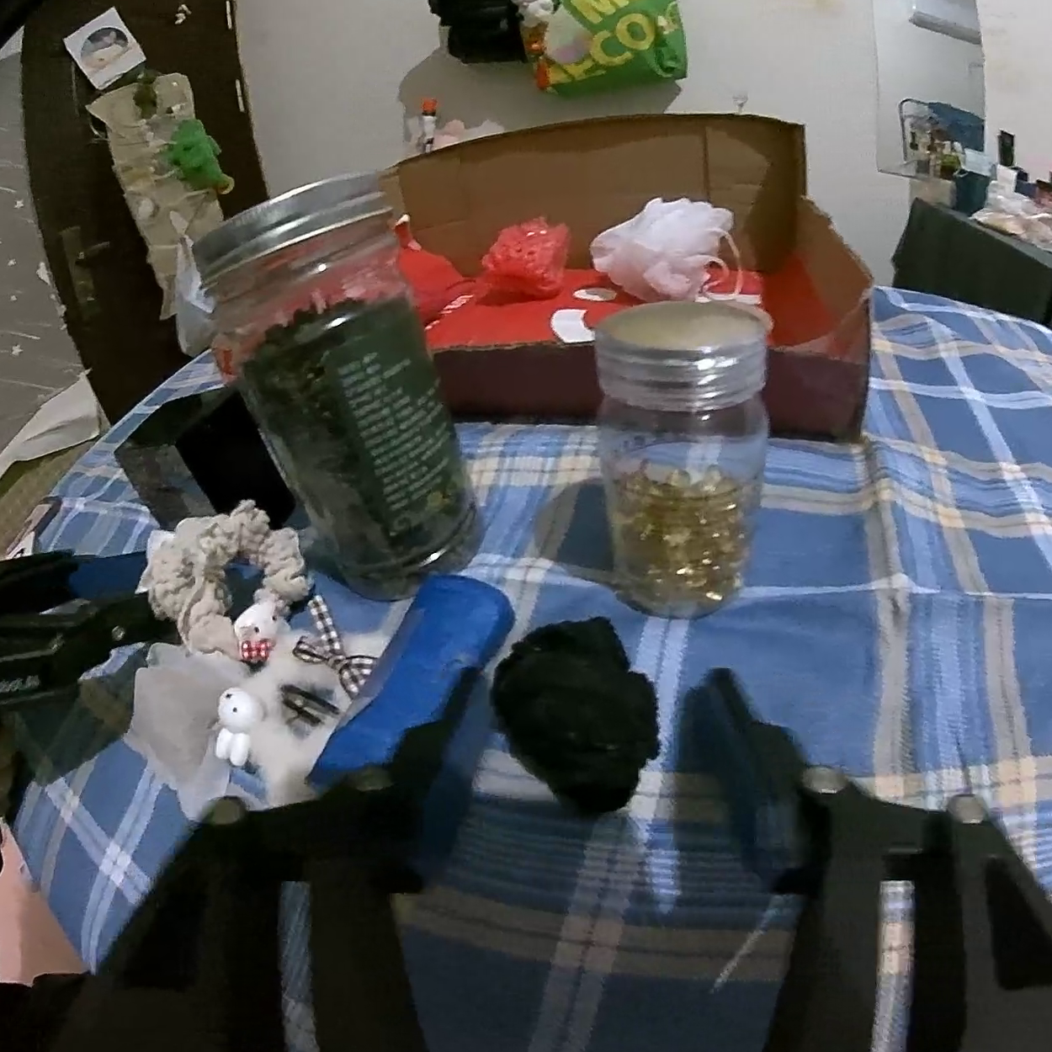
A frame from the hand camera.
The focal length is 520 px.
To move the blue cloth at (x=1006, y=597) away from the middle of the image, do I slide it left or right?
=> right
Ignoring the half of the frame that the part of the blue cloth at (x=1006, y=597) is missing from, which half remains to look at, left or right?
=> right
